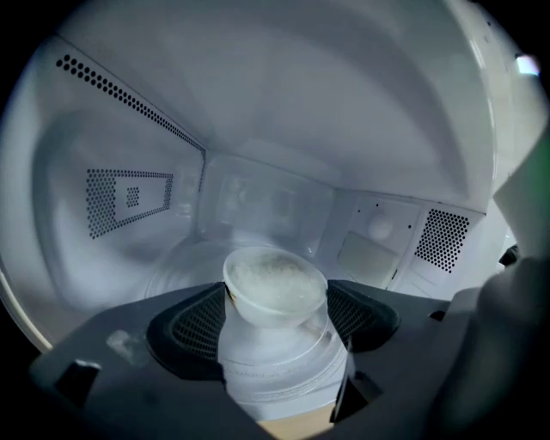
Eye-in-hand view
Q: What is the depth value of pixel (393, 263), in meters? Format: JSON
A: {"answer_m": 0.129}
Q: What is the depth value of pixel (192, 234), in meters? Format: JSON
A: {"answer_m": 0.215}
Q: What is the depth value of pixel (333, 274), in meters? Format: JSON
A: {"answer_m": 0.231}
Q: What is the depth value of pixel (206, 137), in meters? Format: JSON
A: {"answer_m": 0.156}
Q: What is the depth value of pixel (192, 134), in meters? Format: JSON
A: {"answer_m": 0.136}
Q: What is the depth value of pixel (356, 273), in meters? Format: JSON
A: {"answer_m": 0.183}
